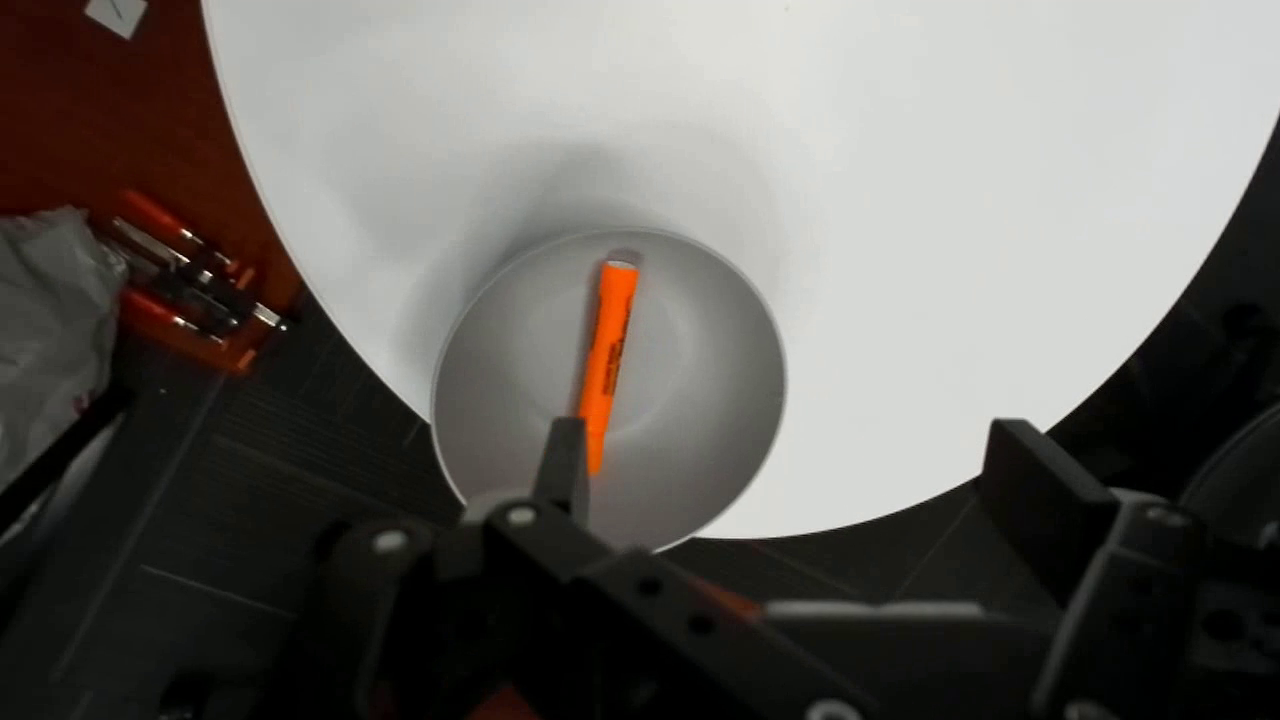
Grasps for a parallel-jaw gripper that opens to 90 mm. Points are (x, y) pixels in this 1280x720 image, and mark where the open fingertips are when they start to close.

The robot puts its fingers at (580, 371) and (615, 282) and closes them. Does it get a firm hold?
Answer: No

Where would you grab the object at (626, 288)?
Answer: [[562, 328], [630, 335]]

